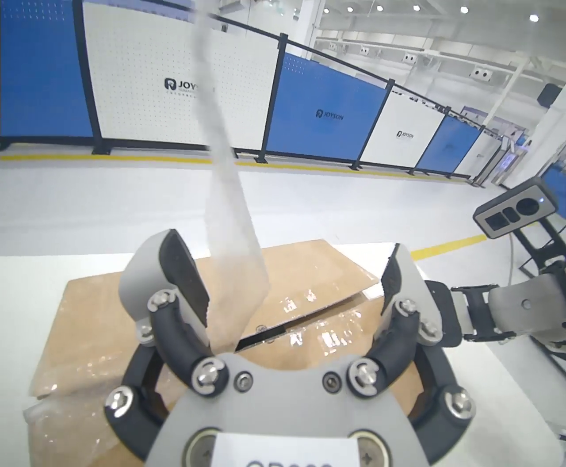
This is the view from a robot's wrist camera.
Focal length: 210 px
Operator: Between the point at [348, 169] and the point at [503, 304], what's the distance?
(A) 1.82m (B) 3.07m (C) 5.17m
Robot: (B)
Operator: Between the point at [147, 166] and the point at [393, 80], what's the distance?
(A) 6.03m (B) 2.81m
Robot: (B)
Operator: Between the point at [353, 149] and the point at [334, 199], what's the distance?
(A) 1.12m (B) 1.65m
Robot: (A)
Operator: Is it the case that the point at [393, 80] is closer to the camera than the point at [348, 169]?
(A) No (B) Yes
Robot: (B)
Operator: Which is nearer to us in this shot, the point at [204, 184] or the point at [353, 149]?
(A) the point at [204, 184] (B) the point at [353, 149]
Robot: (A)
